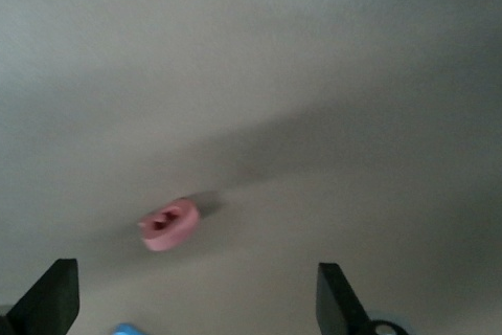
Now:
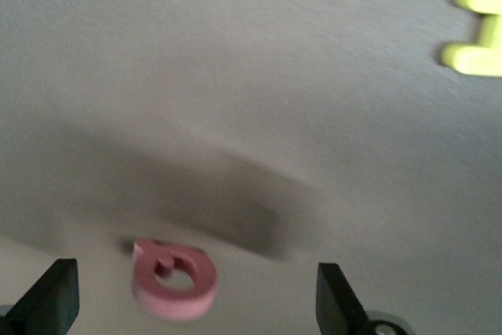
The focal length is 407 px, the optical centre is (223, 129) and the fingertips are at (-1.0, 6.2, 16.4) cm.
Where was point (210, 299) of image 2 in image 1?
[193, 218]
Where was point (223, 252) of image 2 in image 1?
[198, 190]
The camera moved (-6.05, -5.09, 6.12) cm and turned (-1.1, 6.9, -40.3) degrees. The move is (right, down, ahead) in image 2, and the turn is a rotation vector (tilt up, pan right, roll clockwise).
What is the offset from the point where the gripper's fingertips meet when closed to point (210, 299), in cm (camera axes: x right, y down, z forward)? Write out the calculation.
Same point in image 1: (193, 218)
Lens distortion: small
Corrected for the turn = (193, 218) rotated by (1.1, -6.9, 40.3) degrees = (98, 154)
Disparity in y = 154 - 299 = -145 px
Pixels from centre = 154 - 129 = 25 px
Depth = (focal length × move down - pixels from centre × move ahead) / disparity = (407 × (-5.09) - 25 × 6.12) / (-145) = (-2071.63 - 153) / (-145) = -2224.63 / (-145) = 15.3 cm
Right of the camera = (x - centre x) × depth / focal length = (210 - 223) × 15.3 / 407 = -0.5 cm
Down from the camera = (y - centre y) × depth / focal length = (299 - 129) × 15.3 / 407 = 6.4 cm
Offset = (right, down, depth) - fingertips = (-0.5, 6.4, 15.3) - (-1.0, 6.2, 16.4) = (0.5, 0.2, -1.1) cm
Would the fingertips close on that exact spot? yes
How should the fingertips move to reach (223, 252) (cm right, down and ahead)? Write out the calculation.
Same point in image 1: (198, 190)
Lens distortion: small
Corrected for the turn = (198, 190) rotated by (1.1, -6.9, 40.3) degrees = (121, 136)
Disparity in y = 136 - 252 = -116 px
Pixels from centre = 136 - 129 = 7 px
Depth = (focal length × move down - pixels from centre × move ahead) / disparity = (407 × (-5.09) - 7 × 6.12) / (-116) = (-2071.63 - 42.84) / (-116) = -2114.47 / (-116) = 18.2 cm
Right of the camera = (x - centre x) × depth / focal length = (223 - 223) × 18.2 / 407 = 0.0 cm
Down from the camera = (y - centre y) × depth / focal length = (252 - 129) × 18.2 / 407 = 5.5 cm
Offset = (right, down, depth) - fingertips = (0.0, 5.5, 18.2) - (-1.0, 6.2, 16.4) = (1.0, -0.7, 1.8) cm
Would the fingertips close on that exact spot? no
